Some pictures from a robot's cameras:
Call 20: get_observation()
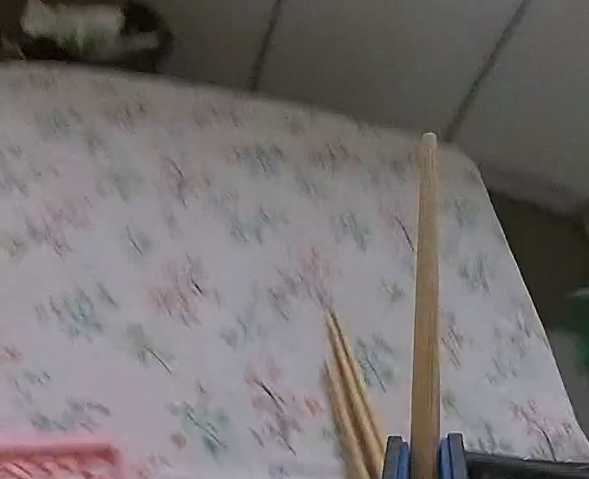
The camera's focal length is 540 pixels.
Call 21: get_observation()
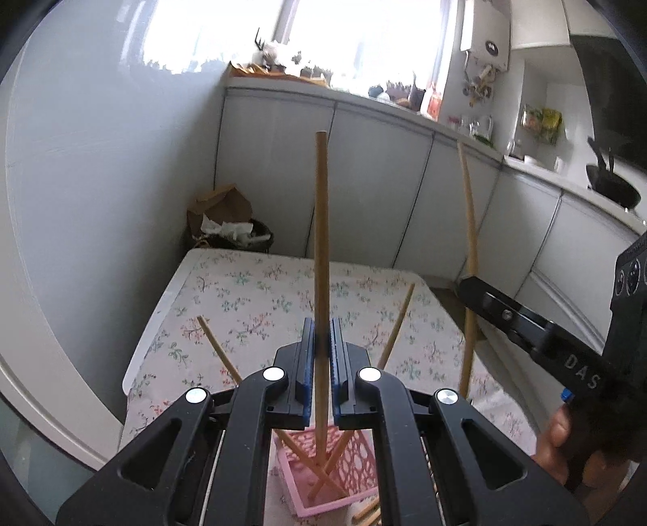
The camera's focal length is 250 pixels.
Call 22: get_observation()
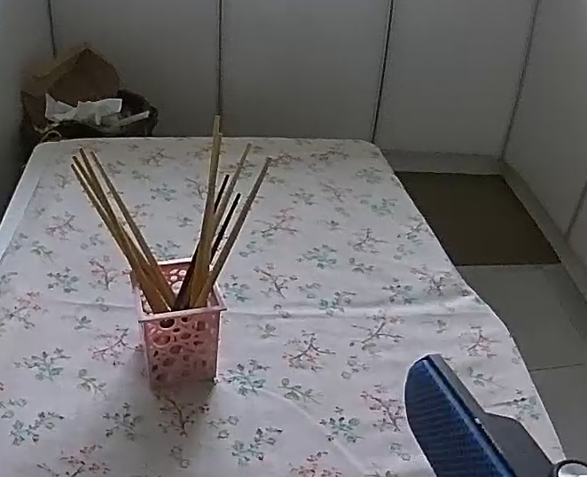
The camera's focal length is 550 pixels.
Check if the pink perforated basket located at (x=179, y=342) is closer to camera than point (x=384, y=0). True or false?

true

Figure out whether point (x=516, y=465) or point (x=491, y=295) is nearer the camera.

Should be point (x=516, y=465).

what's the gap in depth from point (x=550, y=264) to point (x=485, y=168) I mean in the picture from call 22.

About 258 mm further away.

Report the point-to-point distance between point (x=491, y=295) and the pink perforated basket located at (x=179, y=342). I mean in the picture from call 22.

That's roughly 855 mm.

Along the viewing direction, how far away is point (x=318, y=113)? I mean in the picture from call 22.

Point (x=318, y=113) sits about 1336 mm away.

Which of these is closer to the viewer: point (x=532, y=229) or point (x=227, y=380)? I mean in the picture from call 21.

Going with point (x=227, y=380).

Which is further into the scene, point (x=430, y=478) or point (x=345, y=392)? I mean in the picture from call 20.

Point (x=345, y=392) is farther.

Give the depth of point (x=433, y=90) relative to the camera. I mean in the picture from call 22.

1334 mm.

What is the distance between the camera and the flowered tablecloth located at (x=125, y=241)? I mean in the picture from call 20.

I'd estimate 388 mm.

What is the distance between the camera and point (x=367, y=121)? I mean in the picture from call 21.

Somewhere near 770 mm.

